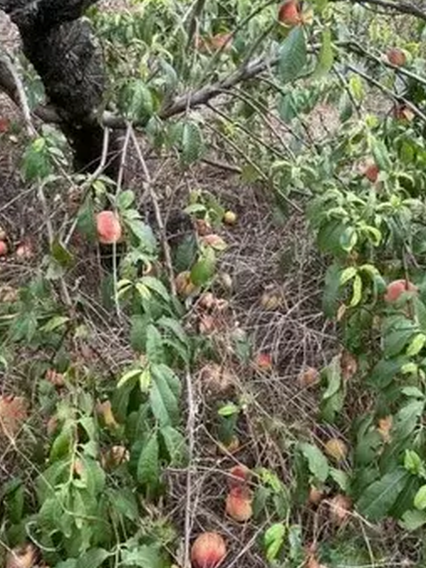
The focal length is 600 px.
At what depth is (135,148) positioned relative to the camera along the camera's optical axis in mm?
1713

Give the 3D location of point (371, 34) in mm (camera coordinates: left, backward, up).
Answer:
(-688, -2406, 1085)

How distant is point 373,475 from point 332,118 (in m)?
2.43

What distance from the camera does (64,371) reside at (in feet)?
4.60

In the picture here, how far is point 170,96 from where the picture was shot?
5.73 ft

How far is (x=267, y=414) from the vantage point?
158cm

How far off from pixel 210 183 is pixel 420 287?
1330 mm

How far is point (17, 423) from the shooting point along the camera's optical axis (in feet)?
4.98

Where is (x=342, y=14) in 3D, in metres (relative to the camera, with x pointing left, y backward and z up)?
(-0.49, -2.07, 1.01)

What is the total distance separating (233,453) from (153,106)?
0.93m

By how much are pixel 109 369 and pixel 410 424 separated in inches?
29.6

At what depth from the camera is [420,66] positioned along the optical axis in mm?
2259

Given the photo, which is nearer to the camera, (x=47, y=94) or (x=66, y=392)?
(x=66, y=392)

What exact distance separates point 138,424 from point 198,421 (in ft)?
1.27

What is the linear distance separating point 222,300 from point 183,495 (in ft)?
1.63

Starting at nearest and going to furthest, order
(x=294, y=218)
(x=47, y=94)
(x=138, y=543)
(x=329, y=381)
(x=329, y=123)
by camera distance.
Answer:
(x=138, y=543) → (x=329, y=381) → (x=47, y=94) → (x=294, y=218) → (x=329, y=123)

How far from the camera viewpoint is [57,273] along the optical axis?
1388mm

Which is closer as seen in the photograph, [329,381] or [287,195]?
[329,381]

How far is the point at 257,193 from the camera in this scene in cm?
244

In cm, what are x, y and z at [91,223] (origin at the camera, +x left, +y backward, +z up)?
(26, -131, 14)

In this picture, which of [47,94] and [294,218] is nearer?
[47,94]

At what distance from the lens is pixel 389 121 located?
1936 millimetres

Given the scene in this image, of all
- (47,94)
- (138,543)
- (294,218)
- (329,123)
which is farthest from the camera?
(329,123)
